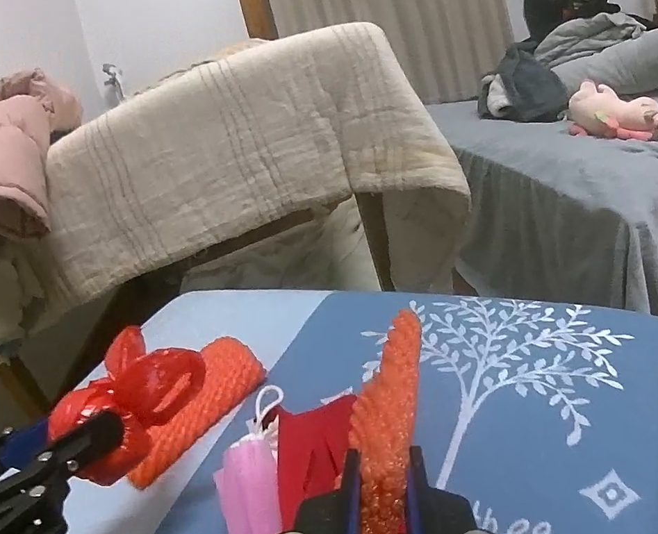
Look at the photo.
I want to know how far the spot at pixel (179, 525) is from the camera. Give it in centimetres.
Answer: 23.0 centimetres
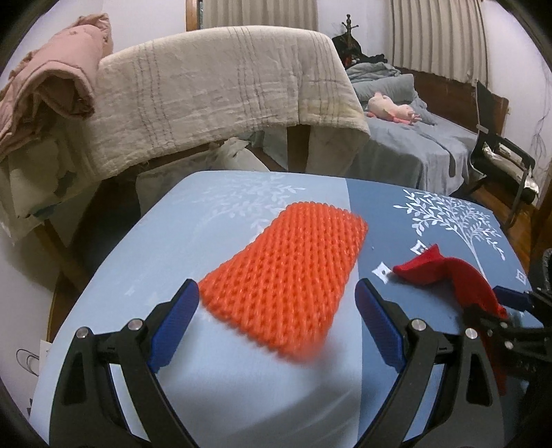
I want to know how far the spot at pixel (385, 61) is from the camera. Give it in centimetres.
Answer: 114.7 centimetres
